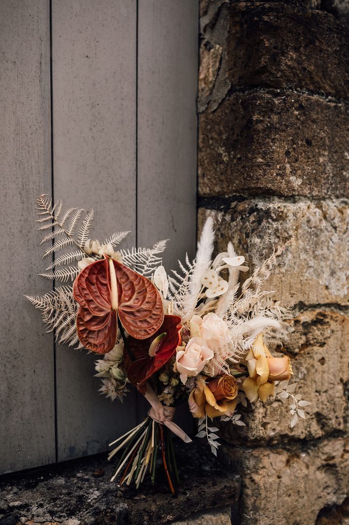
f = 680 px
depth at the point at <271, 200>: 1026 millimeters
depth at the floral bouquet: 909 millimeters
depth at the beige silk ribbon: 969 millimeters
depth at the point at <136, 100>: 1069 millimeters
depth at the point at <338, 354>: 1073 millimeters
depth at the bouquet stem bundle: 985 millimeters
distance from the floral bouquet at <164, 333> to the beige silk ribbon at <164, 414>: 134 millimeters
